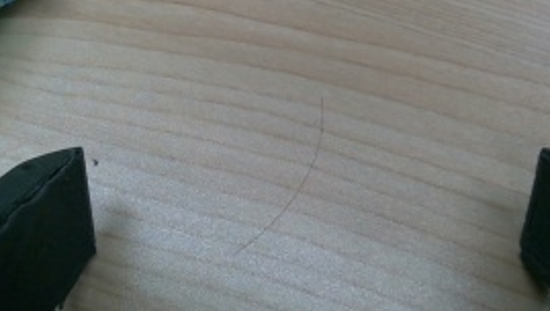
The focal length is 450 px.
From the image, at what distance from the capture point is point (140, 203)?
99mm

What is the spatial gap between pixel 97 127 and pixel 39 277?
0.153 ft

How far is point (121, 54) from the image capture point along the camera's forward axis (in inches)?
4.54

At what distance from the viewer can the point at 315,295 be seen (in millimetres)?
91

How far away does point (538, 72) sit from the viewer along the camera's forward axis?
0.114 meters

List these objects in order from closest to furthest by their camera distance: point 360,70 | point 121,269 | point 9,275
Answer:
1. point 9,275
2. point 121,269
3. point 360,70

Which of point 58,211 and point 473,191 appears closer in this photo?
point 58,211

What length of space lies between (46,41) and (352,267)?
97 millimetres

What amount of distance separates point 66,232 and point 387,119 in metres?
0.074

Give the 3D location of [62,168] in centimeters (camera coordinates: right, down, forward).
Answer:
(-3.6, 0.2, 7.4)

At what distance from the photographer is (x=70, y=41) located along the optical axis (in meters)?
0.117

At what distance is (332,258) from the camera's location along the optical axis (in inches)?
3.71

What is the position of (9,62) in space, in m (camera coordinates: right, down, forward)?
(-0.070, -0.025, 0.114)

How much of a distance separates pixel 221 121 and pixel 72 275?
0.048 m

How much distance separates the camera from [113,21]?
0.393 ft

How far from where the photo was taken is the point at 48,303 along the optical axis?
7.0cm

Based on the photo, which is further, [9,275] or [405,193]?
[405,193]

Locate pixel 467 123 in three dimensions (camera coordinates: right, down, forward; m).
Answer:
(0.046, -0.008, 0.108)

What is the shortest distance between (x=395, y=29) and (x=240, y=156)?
0.056 meters

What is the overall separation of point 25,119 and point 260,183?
0.060m

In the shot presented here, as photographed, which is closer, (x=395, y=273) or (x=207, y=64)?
(x=395, y=273)

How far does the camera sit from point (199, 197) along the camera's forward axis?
3.91 inches

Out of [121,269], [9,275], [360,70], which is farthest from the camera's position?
[360,70]
